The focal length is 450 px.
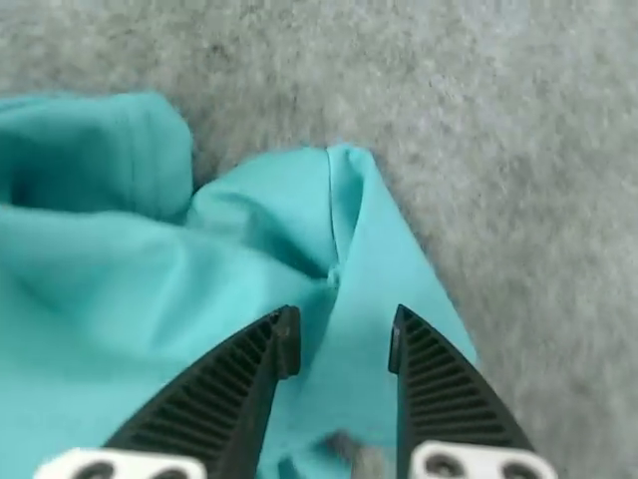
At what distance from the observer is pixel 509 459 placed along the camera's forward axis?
0.074 metres

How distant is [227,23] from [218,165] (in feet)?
0.169

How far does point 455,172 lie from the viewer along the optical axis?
0.178m

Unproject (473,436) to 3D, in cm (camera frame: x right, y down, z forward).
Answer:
(2.8, 3.6, 8.1)

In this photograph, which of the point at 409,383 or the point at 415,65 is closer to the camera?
the point at 409,383

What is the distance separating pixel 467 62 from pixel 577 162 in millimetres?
61

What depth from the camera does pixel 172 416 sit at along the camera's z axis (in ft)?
0.281

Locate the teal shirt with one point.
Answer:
(151, 289)

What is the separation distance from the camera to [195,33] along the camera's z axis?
16.5cm

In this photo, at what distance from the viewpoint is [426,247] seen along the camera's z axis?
17.8cm

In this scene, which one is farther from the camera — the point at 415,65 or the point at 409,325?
the point at 415,65

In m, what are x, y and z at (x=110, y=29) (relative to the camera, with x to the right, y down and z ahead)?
(-0.072, -0.073, 0.162)

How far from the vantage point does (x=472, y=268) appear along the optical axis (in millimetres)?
180

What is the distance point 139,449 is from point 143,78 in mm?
131

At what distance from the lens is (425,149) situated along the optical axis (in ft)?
0.578

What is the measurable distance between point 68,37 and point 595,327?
23.2 cm

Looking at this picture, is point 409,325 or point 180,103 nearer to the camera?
point 409,325

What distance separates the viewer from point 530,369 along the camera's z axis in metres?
0.185
